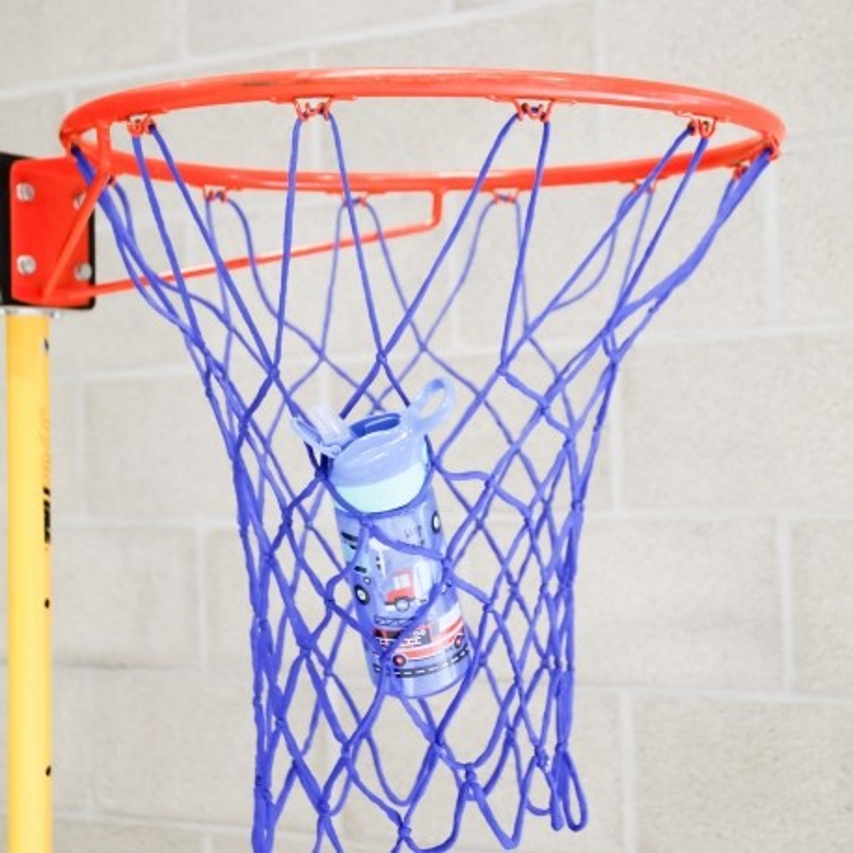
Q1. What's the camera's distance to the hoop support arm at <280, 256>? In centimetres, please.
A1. About 115.4 centimetres from the camera.

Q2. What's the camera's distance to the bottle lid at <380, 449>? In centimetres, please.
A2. About 100.2 centimetres from the camera.

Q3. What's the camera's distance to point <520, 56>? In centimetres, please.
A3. About 136.9 centimetres from the camera.

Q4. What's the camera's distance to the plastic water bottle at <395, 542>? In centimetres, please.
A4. About 100.5 centimetres from the camera.

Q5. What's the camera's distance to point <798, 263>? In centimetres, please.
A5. About 129.3 centimetres from the camera.

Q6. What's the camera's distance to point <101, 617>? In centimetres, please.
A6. About 152.6 centimetres from the camera.

